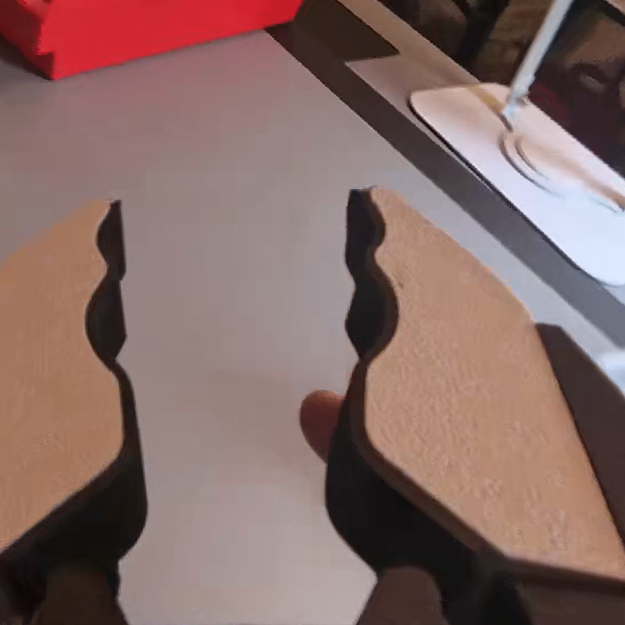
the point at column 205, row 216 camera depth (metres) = 0.358
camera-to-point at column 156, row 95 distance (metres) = 0.410
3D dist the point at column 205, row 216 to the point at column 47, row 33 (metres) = 0.142
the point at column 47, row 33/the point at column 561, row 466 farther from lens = point at column 47, row 33
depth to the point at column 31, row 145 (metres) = 0.336
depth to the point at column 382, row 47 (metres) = 0.594
